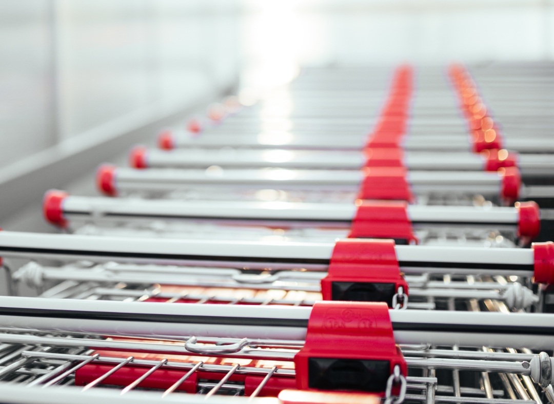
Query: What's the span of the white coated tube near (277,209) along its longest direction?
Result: 48.4 centimeters.
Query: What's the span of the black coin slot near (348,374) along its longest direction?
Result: 6.0 centimeters.
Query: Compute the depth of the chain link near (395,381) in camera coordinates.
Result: 67.7 centimeters.
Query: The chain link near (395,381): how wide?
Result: 1.4 centimeters.
